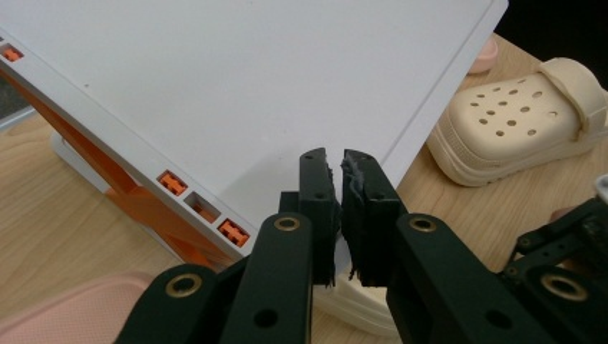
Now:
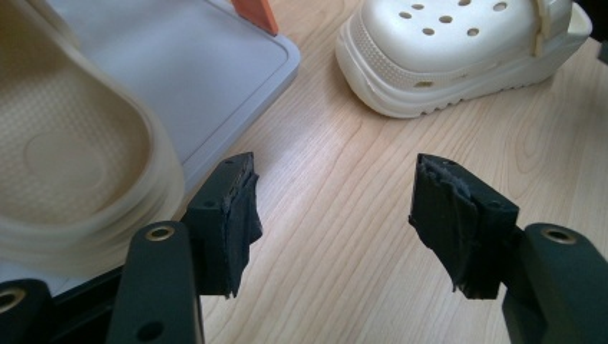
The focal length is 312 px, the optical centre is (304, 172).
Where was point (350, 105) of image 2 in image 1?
[435, 177]
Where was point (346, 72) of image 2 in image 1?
[435, 154]
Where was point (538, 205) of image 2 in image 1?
hidden
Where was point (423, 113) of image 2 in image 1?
[489, 182]
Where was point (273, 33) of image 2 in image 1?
hidden
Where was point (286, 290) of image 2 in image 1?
hidden
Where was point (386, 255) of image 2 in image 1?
hidden
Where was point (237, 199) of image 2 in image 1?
on the gripper
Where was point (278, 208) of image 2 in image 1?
hidden
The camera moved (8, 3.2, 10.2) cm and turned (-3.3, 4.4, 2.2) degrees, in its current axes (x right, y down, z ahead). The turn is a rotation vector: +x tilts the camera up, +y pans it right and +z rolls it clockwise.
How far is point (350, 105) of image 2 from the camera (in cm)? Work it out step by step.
Match in image 1: (435, 177)
Lens distortion: small
Without the rotation = (435, 177) rotated by (3.3, -4.4, -2.2) degrees = (408, 155)
Shift in x = 408 - 350 = 58 px
Pixels from centre = 408 - 304 = 104 px
Depth = (focal length * move right - pixels from centre * move ahead) / shift = (312 * 8 - 104 * 10.2) / 58 = (2496 - 1060.8) / 58 = 1435.2 / 58 = 24.7 cm
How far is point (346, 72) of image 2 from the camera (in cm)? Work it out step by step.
Match in image 1: (435, 154)
Lens distortion: small
Without the rotation = (435, 154) rotated by (3.3, -4.4, -2.2) degrees = (407, 132)
Shift in x = 407 - 346 = 61 px
Pixels from centre = 407 - 304 = 103 px
Depth = (focal length * move right - pixels from centre * move ahead) / shift = (312 * 8 - 103 * 10.2) / 61 = (2496 - 1050.6) / 61 = 1445.4 / 61 = 23.7 cm
